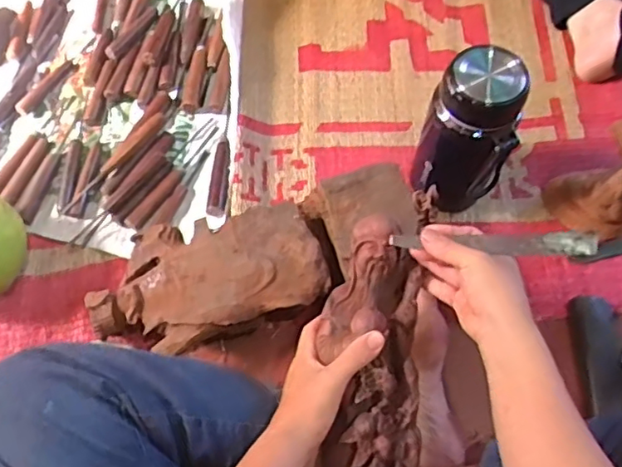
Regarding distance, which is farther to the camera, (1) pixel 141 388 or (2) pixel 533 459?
(1) pixel 141 388

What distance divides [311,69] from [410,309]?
0.458 metres

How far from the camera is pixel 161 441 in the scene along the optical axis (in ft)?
1.605

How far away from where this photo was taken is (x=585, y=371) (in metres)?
0.680

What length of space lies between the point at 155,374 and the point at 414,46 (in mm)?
633

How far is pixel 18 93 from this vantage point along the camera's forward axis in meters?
0.825

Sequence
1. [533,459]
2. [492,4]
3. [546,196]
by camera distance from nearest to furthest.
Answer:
[533,459], [546,196], [492,4]

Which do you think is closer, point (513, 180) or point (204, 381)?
point (204, 381)

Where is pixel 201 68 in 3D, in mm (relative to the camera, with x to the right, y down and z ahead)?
(-158, -238, 853)

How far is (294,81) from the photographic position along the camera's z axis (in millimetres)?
860

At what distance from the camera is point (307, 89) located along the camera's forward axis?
0.857 metres

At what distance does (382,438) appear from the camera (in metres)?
0.491

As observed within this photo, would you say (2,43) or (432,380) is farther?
(2,43)

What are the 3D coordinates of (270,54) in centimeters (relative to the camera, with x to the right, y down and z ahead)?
(-6.0, -26.4, 87.0)

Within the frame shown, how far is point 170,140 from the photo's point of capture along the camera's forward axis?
2.597 feet

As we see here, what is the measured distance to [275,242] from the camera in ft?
2.159

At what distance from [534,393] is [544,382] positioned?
11 millimetres

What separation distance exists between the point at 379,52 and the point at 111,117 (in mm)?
400

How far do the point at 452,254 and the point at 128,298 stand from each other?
0.353 meters

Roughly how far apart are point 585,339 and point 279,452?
1.369 ft

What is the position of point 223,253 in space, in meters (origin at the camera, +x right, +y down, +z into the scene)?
(-0.097, 0.022, 0.654)

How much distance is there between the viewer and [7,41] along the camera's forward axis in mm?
851

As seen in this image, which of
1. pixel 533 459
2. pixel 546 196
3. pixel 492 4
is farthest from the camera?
pixel 492 4
